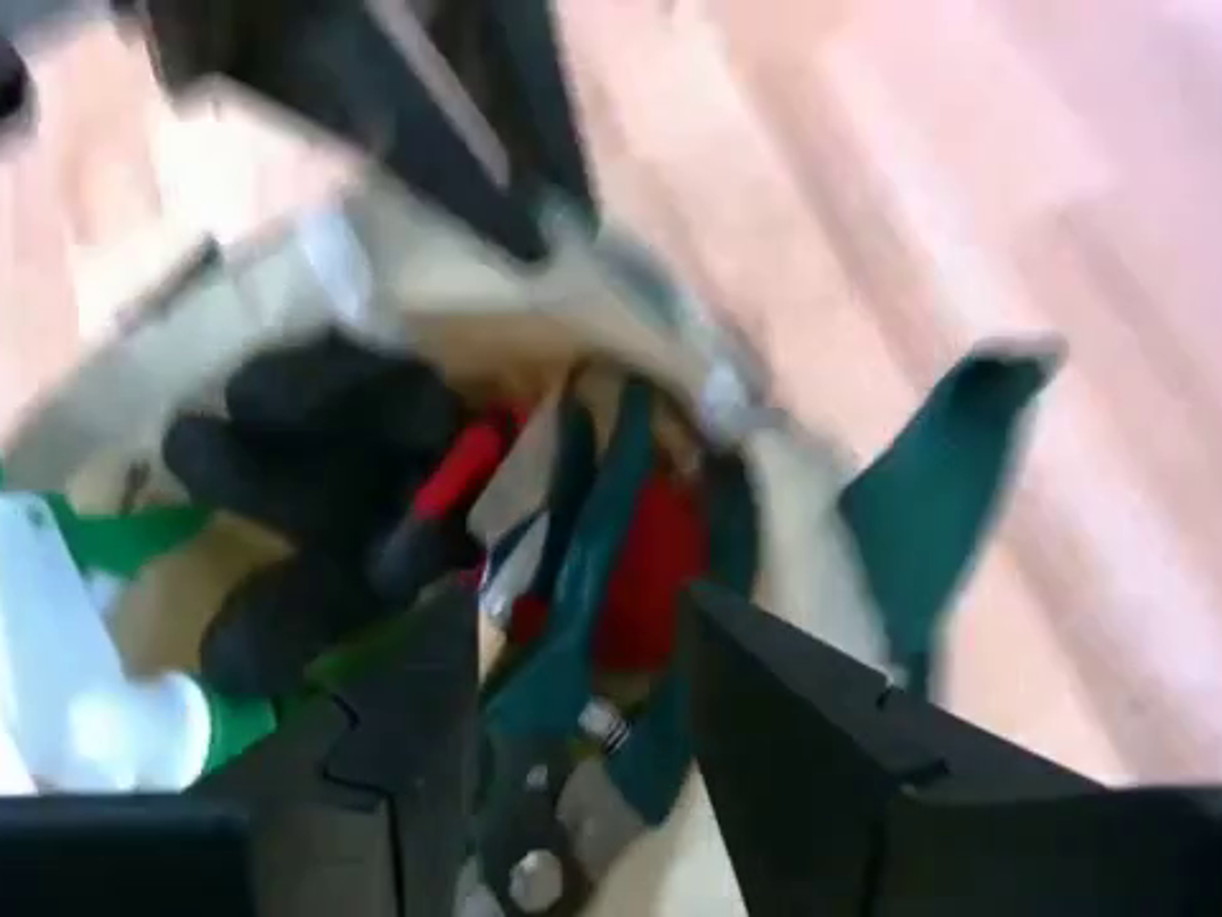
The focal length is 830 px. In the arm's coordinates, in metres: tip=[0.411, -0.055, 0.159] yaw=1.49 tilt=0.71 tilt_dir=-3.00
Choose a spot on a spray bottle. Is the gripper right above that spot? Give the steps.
Spray bottle: pixel (16, 635)
Where the gripper would land: (608, 671)
Gap right in the image: about -0.086 m
Gap up in the image: about -0.001 m
Image right, in the arm's axes = (cos(yaw), sin(yaw)) = (cos(1.49), sin(1.49)) = (0.081, 0.997)
Image up, in the arm's axes = (-sin(yaw), cos(yaw)) = (-0.997, 0.081)
Move = gap right * image right + gap up * image up = -0.086 * (0.081, 0.997) + (-0.001) * (-0.997, 0.081) = (-0.006, -0.086) m
New position = tip + move = (0.411, -0.055) + (-0.006, -0.086) = (0.405, -0.141) m
Length of the move = sqrt((-0.006)^2 + (-0.086)^2) = 0.086 m
Lined up (within 0.02 m)? 0.086 >= 0.02, so no
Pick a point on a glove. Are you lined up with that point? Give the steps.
Glove: pixel (309, 497)
Where the gripper would land: (608, 671)
Gap right in the image: about -0.057 m
Gap up in the image: about 0.032 m
Image right, in the arm's axes = (cos(yaw), sin(yaw)) = (cos(1.49), sin(1.49)) = (0.081, 0.997)
Image up, in the arm's axes = (-sin(yaw), cos(yaw)) = (-0.997, 0.081)
Move = gap right * image right + gap up * image up = -0.057 * (0.081, 0.997) + 0.032 * (-0.997, 0.081) = (-0.037, -0.054) m
New position = tip + move = (0.411, -0.055) + (-0.037, -0.054) = (0.374, -0.109) m
Length of the move = sqrt((-0.037)^2 + (-0.054)^2) = 0.065 m
Lined up (within 0.02 m)? 0.065 >= 0.02, so no
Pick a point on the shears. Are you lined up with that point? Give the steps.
Shears: pixel (548, 762)
Where the gripper would land: (608, 671)
Gap right in the image: about -0.013 m
Gap up in the image: about -0.020 m
Image right, in the arm's axes = (cos(yaw), sin(yaw)) = (cos(1.49), sin(1.49)) = (0.081, 0.997)
Image up, in the arm's axes = (-sin(yaw), cos(yaw)) = (-0.997, 0.081)
Move = gap right * image right + gap up * image up = -0.013 * (0.081, 0.997) + (-0.020) * (-0.997, 0.081) = (0.019, -0.015) m
New position = tip + move = (0.411, -0.055) + (0.019, -0.015) = (0.430, -0.070) m
Length of the move = sqrt(0.019^2 + (-0.015)^2) = 0.024 m
Lined up (within 0.02 m)? 0.024 >= 0.02, so no
